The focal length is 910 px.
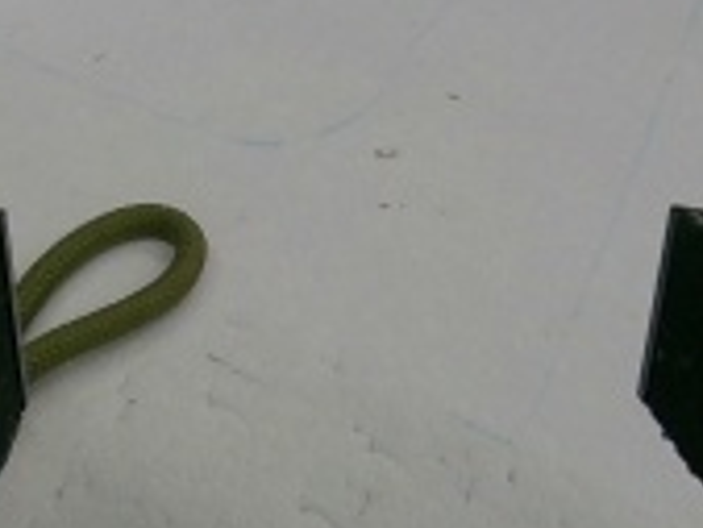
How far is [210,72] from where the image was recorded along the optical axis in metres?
0.255

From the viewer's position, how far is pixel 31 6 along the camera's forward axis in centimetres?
26.8

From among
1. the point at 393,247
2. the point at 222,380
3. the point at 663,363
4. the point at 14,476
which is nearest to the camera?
the point at 663,363

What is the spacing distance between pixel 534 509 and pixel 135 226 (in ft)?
0.348

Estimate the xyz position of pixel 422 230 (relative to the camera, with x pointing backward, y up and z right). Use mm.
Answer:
(-221, 8, 16)

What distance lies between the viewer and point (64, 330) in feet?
0.589

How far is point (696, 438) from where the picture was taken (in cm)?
10.5

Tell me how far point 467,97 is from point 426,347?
0.302 ft

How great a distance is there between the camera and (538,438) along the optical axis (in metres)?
0.184

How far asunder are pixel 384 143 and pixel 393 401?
83mm

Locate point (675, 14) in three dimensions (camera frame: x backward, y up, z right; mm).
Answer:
(-303, 79, 102)

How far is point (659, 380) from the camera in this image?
0.378ft

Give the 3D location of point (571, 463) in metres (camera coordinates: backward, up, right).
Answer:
(-0.181, -0.039, 0.043)

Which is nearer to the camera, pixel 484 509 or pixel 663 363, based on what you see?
pixel 663 363

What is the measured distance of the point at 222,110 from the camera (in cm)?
24.4

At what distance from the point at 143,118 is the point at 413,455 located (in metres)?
0.118

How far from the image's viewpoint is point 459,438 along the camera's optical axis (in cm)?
18.1

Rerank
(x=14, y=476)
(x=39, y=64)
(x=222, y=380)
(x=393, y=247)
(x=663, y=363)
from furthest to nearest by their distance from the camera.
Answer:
1. (x=39, y=64)
2. (x=393, y=247)
3. (x=222, y=380)
4. (x=14, y=476)
5. (x=663, y=363)

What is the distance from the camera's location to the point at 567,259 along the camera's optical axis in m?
0.221

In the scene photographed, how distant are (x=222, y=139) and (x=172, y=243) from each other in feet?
0.135

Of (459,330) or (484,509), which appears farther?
(459,330)

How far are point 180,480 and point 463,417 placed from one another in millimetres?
58

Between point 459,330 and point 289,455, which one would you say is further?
point 459,330
